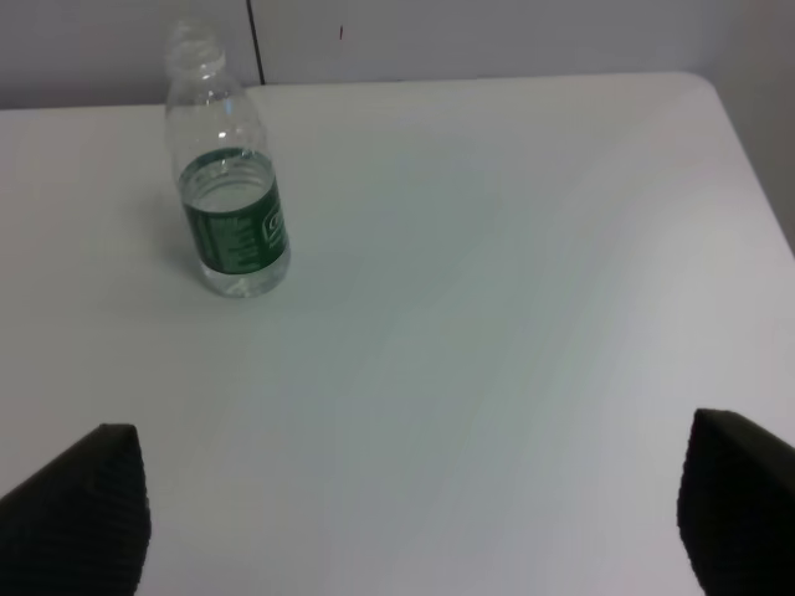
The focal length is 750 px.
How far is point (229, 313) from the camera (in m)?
0.481
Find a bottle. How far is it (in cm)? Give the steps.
Location: (221, 167)
Edge pixels: (173, 168), (266, 146)
Size in pixels = √((266 − 173)² + (168 − 146)²) = 96 px
Real size ≈ 5.5 cm
Distance from the camera = focal length × real size / size in pixels = 750 × 5.5 / 96 = 43.0 cm
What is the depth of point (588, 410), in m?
0.427
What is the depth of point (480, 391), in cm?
43.6
